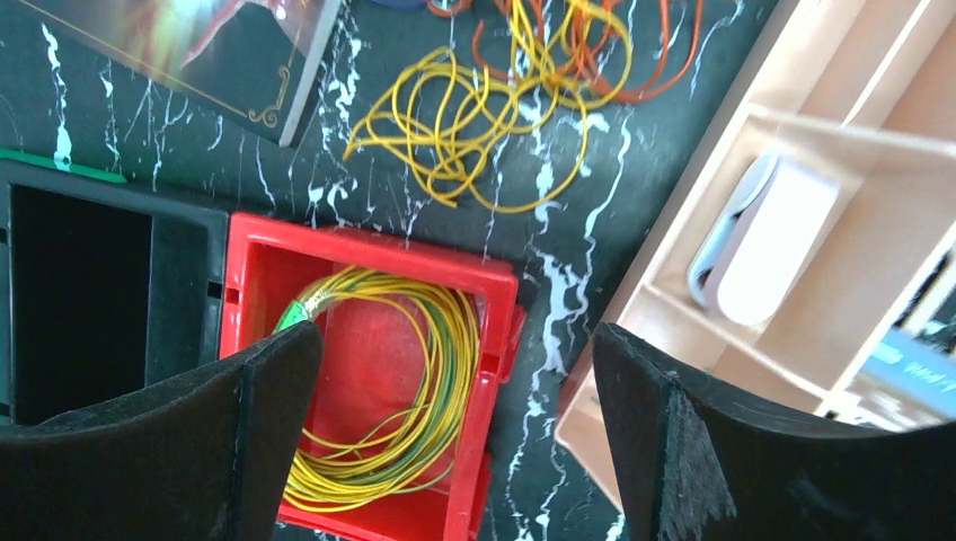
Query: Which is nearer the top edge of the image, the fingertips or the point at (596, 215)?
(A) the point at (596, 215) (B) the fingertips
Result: A
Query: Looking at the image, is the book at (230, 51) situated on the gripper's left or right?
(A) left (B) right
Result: A
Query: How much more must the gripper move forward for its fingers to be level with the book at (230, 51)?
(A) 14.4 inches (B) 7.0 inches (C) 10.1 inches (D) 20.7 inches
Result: B
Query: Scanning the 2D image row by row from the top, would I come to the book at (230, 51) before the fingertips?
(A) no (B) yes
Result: B
